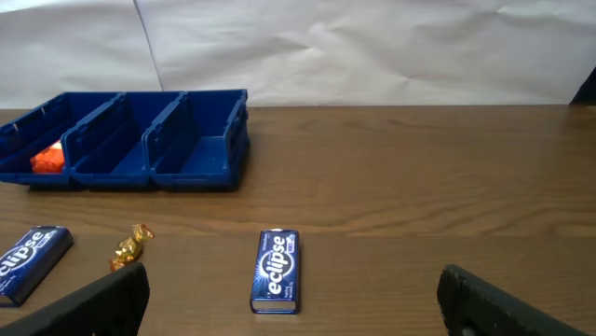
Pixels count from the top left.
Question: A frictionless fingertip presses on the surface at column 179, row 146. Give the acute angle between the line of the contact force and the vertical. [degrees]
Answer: about 85 degrees

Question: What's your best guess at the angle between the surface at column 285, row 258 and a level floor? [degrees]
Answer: about 1 degree

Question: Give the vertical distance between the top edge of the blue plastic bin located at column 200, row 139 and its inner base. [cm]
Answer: about 7.8 cm

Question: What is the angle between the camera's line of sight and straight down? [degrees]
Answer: about 55 degrees

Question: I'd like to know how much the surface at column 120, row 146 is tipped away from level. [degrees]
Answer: about 87 degrees

